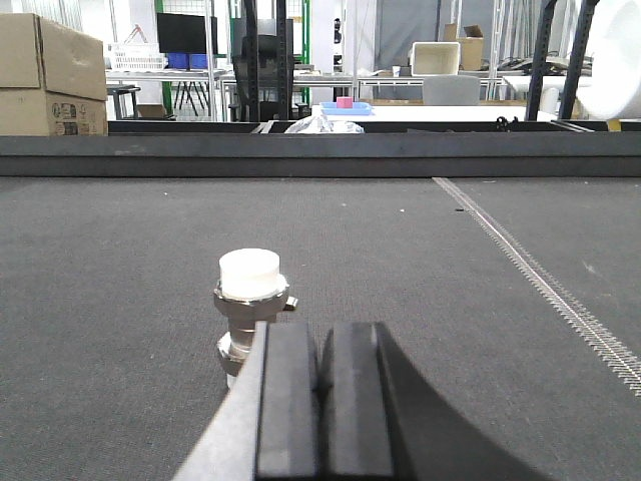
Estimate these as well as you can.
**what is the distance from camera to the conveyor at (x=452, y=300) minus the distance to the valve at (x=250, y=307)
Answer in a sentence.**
The depth of the conveyor at (x=452, y=300) exceeds that of the valve at (x=250, y=307) by 16.5 cm.

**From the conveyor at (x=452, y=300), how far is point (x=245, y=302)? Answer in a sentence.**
Measured point to point, the conveyor at (x=452, y=300) and point (x=245, y=302) are 24.5 cm apart.

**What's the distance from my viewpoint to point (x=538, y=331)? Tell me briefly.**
The scene depth at point (x=538, y=331) is 44.2 cm.

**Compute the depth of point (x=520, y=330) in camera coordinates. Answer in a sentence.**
From the viewpoint of this photo, point (x=520, y=330) is 44.1 cm away.

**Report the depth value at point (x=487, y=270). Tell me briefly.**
From the lens, point (x=487, y=270) is about 56.4 cm away.

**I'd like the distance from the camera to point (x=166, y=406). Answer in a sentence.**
In this image, the depth of point (x=166, y=406) is roughly 34.8 cm.

